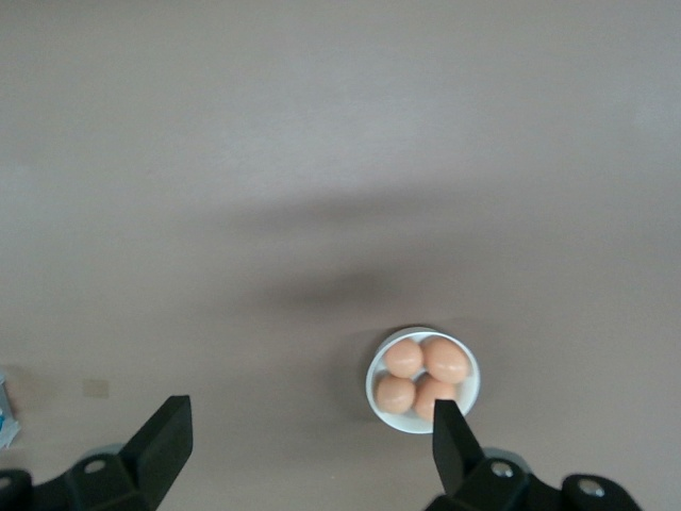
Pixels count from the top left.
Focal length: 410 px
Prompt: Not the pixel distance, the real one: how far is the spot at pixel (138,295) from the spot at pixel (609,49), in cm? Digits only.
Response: 56.4

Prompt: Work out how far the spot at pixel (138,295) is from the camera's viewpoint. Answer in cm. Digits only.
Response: 45.8

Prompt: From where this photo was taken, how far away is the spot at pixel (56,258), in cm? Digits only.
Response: 44.7

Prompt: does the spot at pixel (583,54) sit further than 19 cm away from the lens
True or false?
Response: true

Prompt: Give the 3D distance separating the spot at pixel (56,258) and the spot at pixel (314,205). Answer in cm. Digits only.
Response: 28.8

